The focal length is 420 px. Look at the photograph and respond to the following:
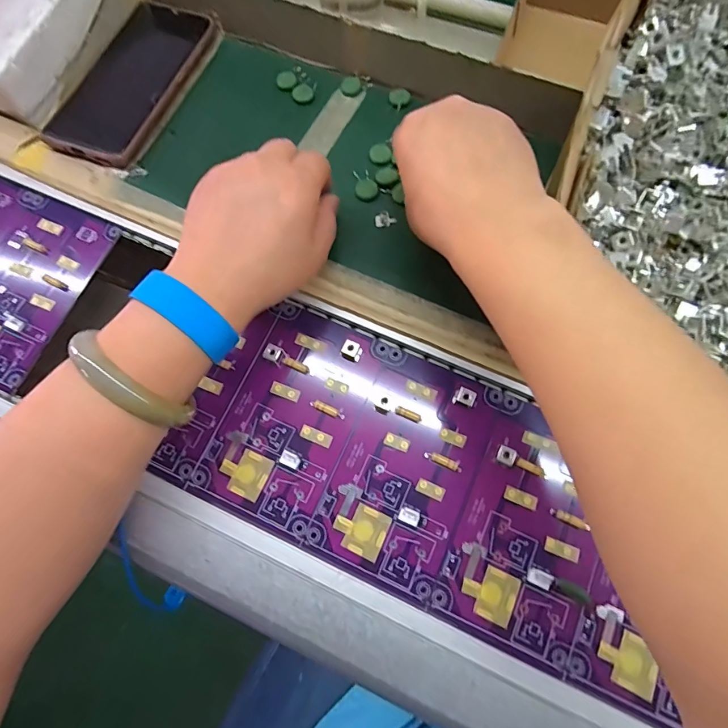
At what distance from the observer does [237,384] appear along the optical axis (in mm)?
295

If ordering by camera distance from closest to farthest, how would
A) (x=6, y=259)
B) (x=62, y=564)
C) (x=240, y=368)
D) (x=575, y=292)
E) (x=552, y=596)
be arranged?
(x=575, y=292) < (x=62, y=564) < (x=552, y=596) < (x=240, y=368) < (x=6, y=259)

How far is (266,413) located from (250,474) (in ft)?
0.135

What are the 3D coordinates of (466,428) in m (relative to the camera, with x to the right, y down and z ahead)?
(0.068, 0.043, 0.282)

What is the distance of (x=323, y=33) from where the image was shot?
13.46 inches

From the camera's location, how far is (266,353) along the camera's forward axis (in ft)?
0.955

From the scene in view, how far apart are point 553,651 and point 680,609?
14.0 centimetres

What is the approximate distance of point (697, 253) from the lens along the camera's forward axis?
270mm

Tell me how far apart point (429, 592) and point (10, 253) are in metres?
0.394

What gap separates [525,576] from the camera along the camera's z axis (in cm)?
25.5

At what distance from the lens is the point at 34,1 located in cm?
34.1

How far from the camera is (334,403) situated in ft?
0.945

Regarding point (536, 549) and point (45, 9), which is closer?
point (536, 549)

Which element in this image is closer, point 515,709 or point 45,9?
point 515,709

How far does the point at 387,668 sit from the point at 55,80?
51.4 cm

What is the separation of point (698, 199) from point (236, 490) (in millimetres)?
343

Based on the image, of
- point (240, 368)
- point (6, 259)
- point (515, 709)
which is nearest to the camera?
point (515, 709)

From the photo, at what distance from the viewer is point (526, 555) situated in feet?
0.850

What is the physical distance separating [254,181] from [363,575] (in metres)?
0.235

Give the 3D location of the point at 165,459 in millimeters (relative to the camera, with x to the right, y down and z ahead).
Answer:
(-131, 63, 281)

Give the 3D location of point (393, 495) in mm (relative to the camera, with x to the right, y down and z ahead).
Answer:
(19, 84, 271)

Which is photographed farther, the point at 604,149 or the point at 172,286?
the point at 604,149

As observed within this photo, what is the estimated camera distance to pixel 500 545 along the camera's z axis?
0.261m
